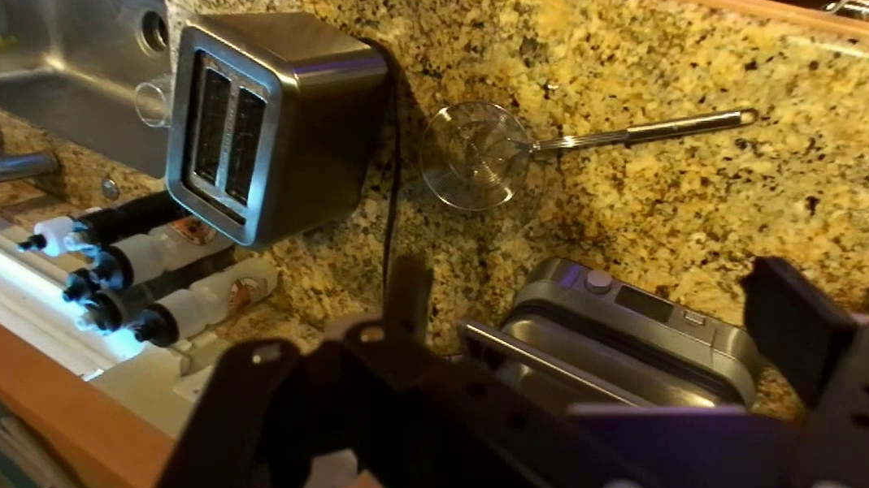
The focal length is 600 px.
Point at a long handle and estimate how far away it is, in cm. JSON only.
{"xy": [729, 119], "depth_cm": 64.1}
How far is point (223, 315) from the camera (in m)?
0.959
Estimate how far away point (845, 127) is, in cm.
60.1
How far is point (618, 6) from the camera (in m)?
0.660
